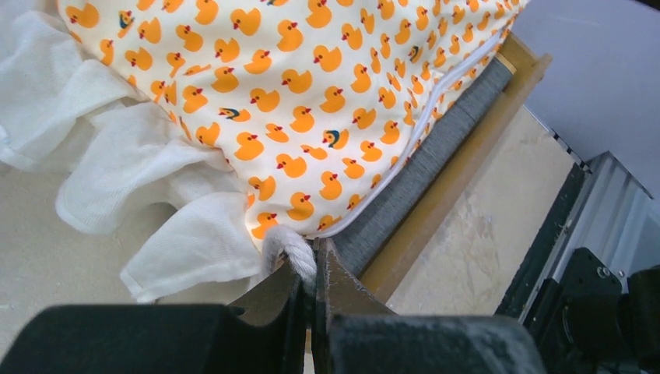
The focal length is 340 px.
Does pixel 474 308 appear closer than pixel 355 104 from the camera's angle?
No

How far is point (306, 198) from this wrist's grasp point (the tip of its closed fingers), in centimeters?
3.9

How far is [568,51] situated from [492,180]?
239 mm

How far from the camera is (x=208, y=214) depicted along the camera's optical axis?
0.576 feet

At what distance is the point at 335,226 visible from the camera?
199 mm

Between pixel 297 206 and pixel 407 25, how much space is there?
0.501 ft

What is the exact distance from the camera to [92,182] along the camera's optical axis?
17.0 centimetres

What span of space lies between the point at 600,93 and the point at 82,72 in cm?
60.9

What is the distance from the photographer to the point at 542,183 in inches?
17.77

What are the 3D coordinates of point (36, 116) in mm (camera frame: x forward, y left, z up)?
(174, 157, 39)

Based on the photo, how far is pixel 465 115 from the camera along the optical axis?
320 millimetres

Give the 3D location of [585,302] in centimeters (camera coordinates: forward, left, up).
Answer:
(35.1, -26.6, -12.0)

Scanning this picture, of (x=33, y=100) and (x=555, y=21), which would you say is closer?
(x=33, y=100)

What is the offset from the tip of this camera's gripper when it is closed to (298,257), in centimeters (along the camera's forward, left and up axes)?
(-3.2, 0.5, 0.1)

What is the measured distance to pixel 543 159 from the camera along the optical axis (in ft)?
1.540

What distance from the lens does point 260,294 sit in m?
0.085

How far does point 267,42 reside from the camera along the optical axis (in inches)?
7.15

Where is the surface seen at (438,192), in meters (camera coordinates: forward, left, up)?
(0.264, -0.082, -0.002)

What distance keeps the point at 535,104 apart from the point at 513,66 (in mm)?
206

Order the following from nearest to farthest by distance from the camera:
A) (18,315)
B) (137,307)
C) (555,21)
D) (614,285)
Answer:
(137,307), (18,315), (614,285), (555,21)

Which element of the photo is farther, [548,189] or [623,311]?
[548,189]

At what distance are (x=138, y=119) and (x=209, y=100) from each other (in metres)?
0.041

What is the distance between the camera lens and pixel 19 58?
0.172 m

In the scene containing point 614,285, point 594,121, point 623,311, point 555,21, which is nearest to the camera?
point 623,311

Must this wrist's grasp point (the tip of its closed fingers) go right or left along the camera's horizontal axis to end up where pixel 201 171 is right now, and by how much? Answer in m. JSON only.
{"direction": "left", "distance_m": 0.068}

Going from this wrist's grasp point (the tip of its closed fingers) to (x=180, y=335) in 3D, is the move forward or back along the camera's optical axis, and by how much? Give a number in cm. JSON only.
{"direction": "back", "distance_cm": 11.7}

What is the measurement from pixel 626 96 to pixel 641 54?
5.7cm
